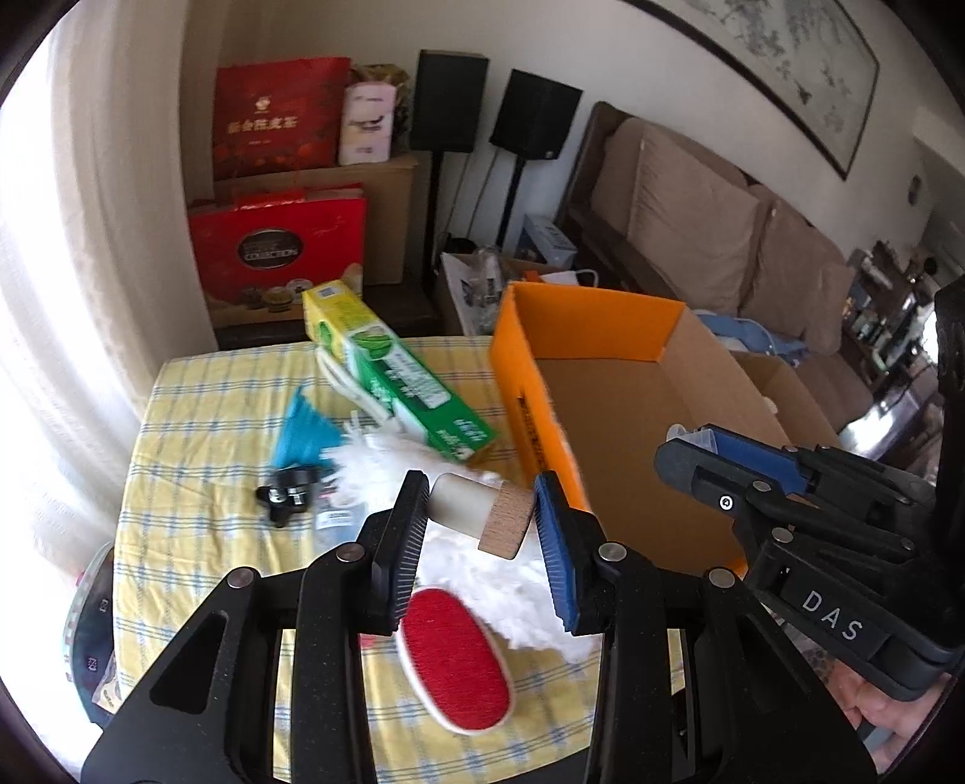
What's the z-distance of the white fluffy duster at pixel (507, 594) from the camera?
Options: 0.167 m | 0.055 m | 0.096 m | 0.031 m
0.167 m
Check whether the width of the green toothpaste box at pixel (339, 322) is under 0.023 m.
Options: Yes | No
No
I'm trying to tell which is farther from the camera, the cardboard box at pixel (597, 371) or the green toothpaste box at pixel (339, 322).
Options: the green toothpaste box | the cardboard box
the cardboard box
